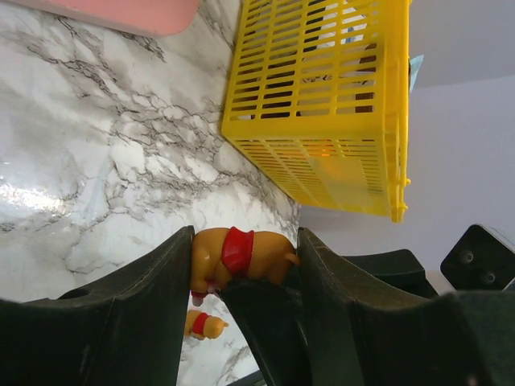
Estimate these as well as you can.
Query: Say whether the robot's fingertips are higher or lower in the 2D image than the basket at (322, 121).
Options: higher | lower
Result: lower
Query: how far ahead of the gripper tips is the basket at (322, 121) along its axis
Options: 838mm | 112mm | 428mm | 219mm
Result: 219mm
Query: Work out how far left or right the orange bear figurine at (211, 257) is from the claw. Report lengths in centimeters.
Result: 1.4cm left
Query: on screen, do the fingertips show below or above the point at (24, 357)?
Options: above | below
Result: above
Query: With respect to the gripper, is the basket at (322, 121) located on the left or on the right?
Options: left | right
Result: right
